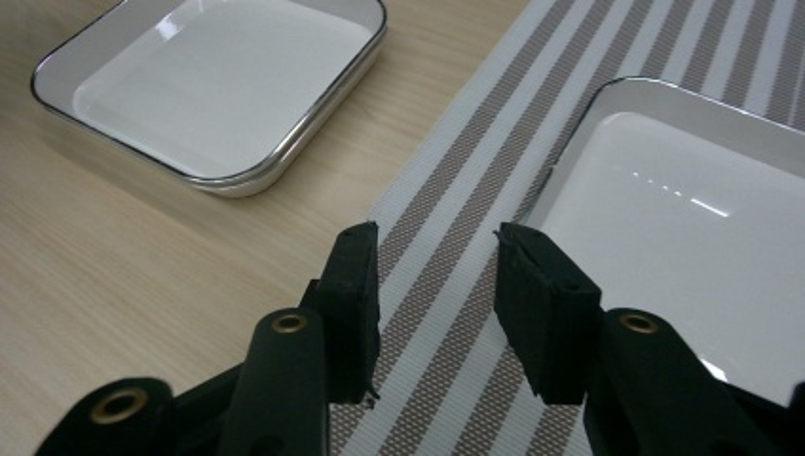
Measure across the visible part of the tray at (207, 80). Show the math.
Physical size ≈ 15.8 cm
Edges: (37, 97), (342, 97)
Apparent size = 342 - 37 = 305 px
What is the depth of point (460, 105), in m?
0.23
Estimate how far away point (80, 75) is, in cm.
23.4
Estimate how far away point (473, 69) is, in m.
0.24
